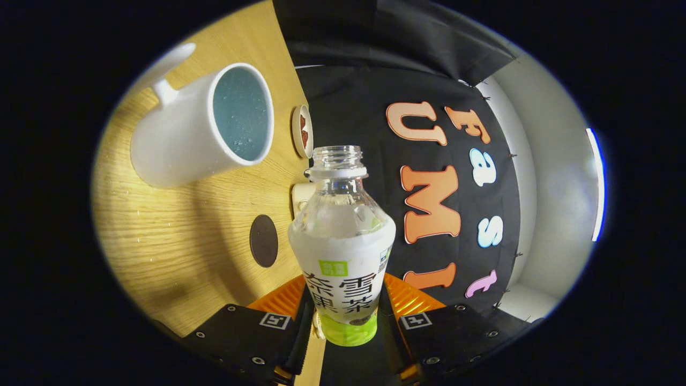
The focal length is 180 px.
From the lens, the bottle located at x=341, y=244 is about 7cm away.
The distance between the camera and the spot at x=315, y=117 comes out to 69cm.
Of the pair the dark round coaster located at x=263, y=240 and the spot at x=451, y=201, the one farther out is the spot at x=451, y=201.
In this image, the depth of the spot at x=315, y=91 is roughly 70cm.
